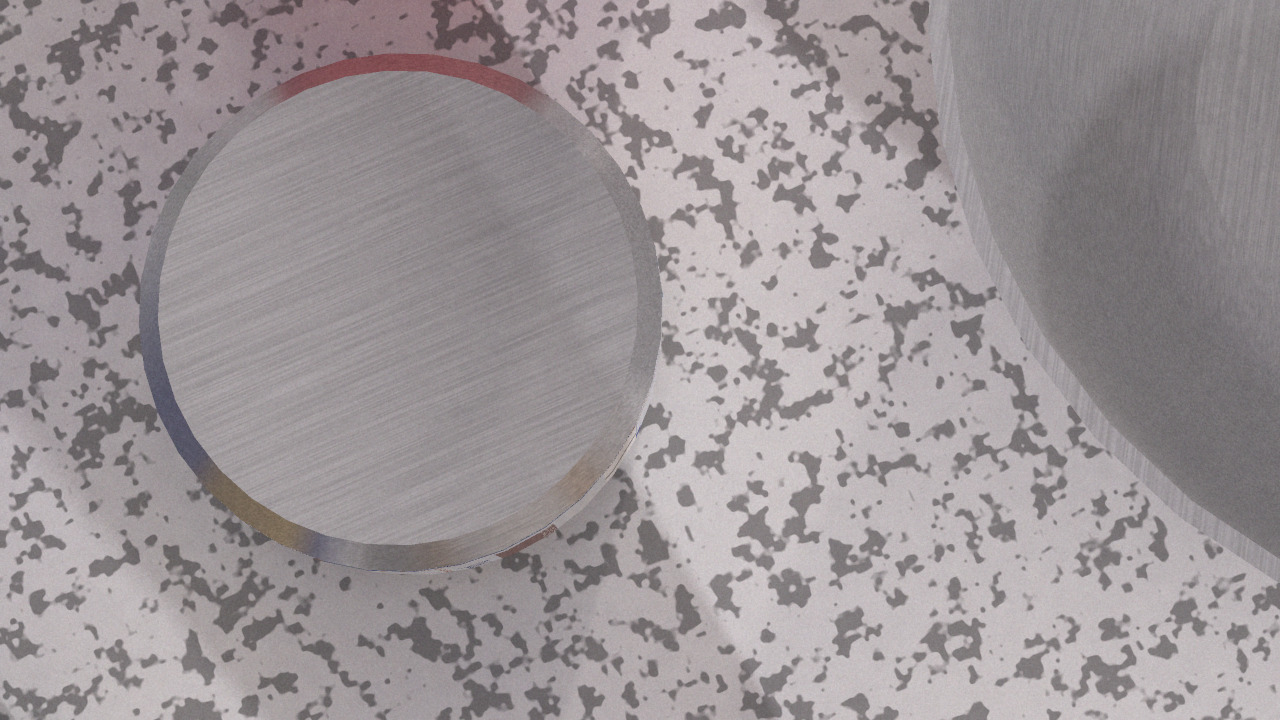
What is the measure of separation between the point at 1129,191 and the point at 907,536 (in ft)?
0.23

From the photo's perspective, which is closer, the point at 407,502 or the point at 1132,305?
the point at 407,502

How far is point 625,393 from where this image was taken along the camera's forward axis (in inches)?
13.13

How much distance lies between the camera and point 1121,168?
0.36 meters

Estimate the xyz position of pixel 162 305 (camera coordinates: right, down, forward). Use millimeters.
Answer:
(-77, -9, 334)

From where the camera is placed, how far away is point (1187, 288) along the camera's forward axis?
1.190 ft

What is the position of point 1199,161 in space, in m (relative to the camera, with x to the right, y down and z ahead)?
(0.099, -0.035, 0.369)

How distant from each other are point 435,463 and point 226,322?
0.04m

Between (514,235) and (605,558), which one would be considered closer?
(514,235)

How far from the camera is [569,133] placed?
339 millimetres

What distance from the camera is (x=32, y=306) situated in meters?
0.37

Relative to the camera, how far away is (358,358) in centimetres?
33.3

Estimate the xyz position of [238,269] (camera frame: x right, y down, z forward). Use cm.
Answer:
(-6.4, -1.5, 33.5)

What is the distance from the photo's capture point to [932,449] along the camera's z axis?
0.37 meters

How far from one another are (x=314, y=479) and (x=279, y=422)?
0.035ft

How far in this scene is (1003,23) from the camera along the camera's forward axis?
34.2 centimetres

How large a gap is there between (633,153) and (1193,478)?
115 mm

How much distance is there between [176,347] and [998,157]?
5.32 inches

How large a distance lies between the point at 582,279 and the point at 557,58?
5.8cm

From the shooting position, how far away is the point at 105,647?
0.36 m

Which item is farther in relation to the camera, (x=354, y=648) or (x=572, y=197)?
(x=354, y=648)
